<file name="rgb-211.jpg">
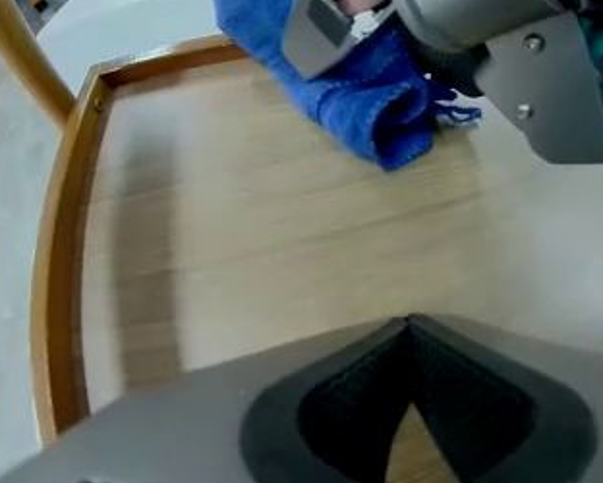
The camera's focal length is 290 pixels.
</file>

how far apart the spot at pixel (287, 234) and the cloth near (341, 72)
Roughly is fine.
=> roughly 0.08 m
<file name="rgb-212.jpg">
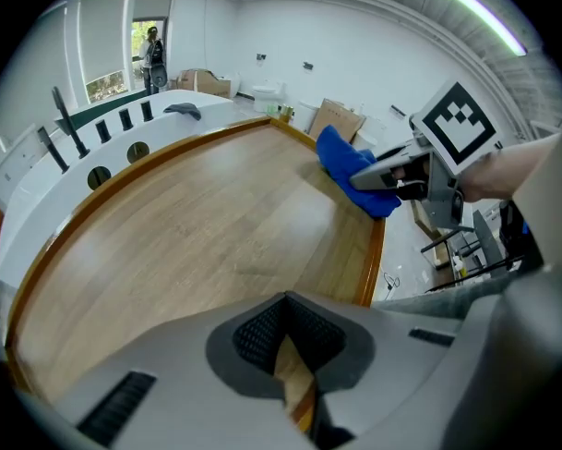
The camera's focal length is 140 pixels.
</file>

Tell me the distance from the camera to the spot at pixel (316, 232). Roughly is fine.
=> roughly 0.16 m
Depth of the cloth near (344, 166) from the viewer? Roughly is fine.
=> roughly 0.19 m
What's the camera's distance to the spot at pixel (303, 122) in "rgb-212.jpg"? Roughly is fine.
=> roughly 1.94 m
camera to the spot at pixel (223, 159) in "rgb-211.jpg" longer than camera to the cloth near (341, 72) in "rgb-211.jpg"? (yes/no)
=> yes
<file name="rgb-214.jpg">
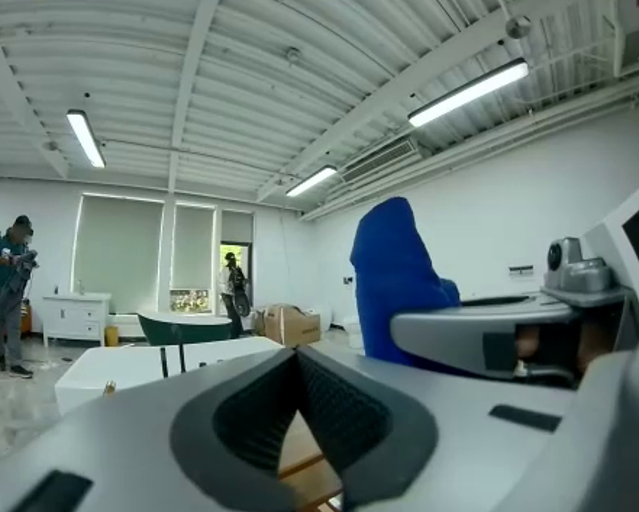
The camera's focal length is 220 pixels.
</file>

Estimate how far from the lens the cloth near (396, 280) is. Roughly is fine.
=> roughly 0.14 m
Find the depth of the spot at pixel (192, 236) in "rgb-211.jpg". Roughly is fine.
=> roughly 0.14 m
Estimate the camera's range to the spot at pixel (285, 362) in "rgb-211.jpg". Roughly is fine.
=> roughly 0.11 m
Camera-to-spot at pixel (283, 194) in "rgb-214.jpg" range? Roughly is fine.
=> roughly 4.48 m
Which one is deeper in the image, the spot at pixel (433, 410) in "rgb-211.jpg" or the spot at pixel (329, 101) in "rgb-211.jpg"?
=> the spot at pixel (329, 101) in "rgb-211.jpg"
